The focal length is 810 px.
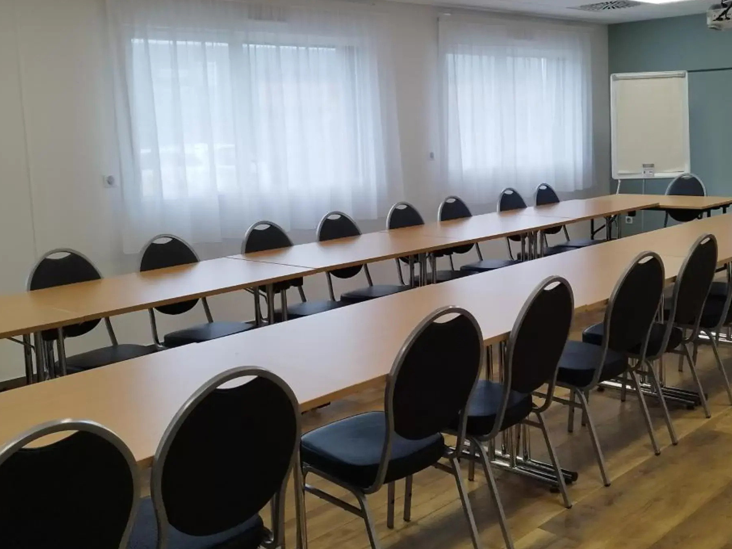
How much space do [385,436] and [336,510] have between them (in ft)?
3.12

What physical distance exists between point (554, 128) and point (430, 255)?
3787 mm

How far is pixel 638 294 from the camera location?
3309mm

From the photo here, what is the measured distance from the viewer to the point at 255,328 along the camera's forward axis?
3.41m

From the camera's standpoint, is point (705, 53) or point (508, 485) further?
point (705, 53)

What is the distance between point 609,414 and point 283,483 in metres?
2.51

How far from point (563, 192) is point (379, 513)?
635 centimetres

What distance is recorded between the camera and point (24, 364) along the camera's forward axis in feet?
15.9

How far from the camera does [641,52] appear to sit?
9.08m

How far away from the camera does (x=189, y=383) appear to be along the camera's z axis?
2511mm

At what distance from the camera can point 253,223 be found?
247 inches

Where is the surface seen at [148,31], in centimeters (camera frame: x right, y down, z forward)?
(-150, -169, 563)

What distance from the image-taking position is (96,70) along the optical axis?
5517mm

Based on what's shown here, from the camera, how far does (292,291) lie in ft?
21.6

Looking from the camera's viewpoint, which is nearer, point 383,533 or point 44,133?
point 383,533

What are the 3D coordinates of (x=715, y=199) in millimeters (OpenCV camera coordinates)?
(3139, -672, 6988)

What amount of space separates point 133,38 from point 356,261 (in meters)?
2.40

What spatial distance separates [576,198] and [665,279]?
229 inches

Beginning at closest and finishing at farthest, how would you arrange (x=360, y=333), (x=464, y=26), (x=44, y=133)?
(x=360, y=333) → (x=44, y=133) → (x=464, y=26)

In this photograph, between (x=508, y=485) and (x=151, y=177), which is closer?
(x=508, y=485)

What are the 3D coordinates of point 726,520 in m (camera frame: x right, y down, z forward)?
(1.34, 0.91, 2.96)

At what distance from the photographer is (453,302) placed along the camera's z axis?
3.41m

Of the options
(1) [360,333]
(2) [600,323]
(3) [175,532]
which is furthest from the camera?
(2) [600,323]
